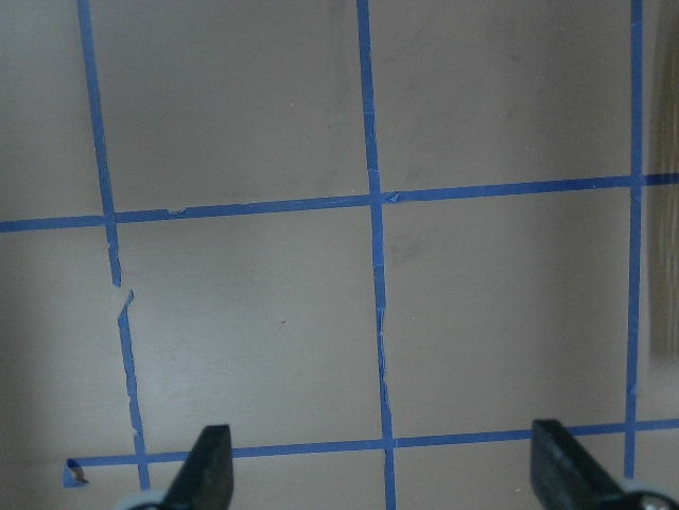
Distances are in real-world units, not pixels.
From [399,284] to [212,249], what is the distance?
0.176 m

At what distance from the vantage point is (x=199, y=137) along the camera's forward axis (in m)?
0.441

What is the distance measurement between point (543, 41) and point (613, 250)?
19.8cm

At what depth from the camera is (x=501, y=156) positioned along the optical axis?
1.454ft

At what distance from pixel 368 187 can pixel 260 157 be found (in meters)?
0.101

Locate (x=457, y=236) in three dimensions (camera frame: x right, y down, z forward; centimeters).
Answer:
(10.7, -1.7, 45.4)

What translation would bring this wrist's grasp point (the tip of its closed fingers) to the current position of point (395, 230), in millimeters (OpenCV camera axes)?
(37, -81, 294)

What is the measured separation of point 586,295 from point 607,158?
0.416ft

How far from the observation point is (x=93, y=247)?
0.457 m

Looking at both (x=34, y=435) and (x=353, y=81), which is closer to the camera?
(x=353, y=81)

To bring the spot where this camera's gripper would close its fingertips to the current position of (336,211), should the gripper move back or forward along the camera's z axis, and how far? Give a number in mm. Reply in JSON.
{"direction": "forward", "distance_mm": 291}

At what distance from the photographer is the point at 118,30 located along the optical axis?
427 millimetres

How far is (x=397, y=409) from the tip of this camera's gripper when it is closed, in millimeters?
336

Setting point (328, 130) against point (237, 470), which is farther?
point (237, 470)

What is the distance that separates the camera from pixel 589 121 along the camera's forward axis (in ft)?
1.438

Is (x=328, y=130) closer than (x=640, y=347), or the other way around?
(x=328, y=130)

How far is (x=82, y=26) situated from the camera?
42.7 centimetres

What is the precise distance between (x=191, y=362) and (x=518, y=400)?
1.042 feet

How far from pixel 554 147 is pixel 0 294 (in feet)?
1.741

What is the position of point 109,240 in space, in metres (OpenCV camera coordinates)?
(-0.214, -0.013, 0.456)

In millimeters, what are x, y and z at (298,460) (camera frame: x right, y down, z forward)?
(-43, 204, 489)

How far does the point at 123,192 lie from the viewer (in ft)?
1.474

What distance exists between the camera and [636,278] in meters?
0.460

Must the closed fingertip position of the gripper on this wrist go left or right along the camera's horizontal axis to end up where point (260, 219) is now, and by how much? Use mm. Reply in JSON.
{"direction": "left", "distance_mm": 86}

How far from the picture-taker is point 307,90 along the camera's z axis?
0.435 meters
